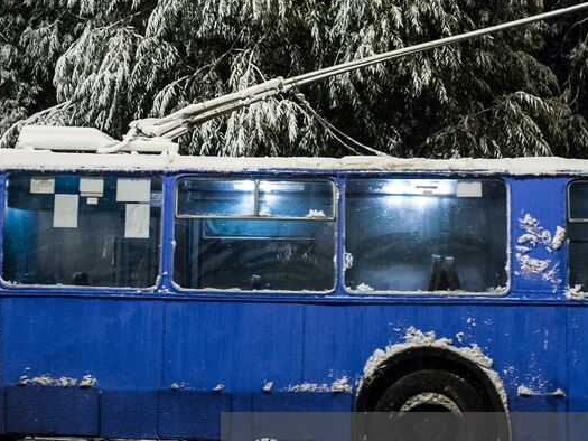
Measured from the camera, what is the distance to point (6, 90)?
21684 millimetres

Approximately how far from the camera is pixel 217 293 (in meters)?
11.8

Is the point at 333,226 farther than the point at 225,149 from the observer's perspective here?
No

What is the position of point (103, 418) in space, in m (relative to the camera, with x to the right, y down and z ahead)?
(-1.75, 1.81, 11.79)

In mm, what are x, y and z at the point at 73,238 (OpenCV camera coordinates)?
(-2083, 174, 12006)

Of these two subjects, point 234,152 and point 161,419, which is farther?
point 234,152

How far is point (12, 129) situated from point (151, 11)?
3281 mm

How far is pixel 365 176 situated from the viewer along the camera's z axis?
12.0 m

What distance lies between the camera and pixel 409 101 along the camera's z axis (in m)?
19.3

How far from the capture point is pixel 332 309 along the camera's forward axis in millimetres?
11771

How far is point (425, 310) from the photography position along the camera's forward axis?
11.8 metres

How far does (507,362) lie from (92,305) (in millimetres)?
3812

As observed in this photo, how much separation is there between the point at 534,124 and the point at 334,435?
341 inches

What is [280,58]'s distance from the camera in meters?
19.2

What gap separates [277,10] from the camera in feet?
59.9

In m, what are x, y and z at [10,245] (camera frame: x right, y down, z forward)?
(-2.67, 0.24, 11.95)

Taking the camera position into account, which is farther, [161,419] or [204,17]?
[204,17]

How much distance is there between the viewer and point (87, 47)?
63.6 ft

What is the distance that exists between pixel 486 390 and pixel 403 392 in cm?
73

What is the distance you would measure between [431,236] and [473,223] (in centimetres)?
40

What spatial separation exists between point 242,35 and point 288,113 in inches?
56.5
